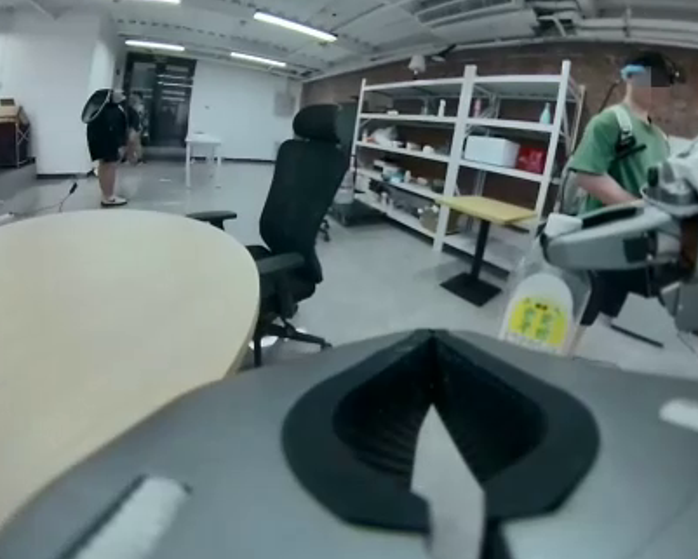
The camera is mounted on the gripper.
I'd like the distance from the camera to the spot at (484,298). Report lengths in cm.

181

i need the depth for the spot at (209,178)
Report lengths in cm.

444

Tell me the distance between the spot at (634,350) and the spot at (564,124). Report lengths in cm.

180

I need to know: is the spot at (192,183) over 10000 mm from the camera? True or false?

False

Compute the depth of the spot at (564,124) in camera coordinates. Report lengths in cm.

131

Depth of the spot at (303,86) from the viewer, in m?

5.29

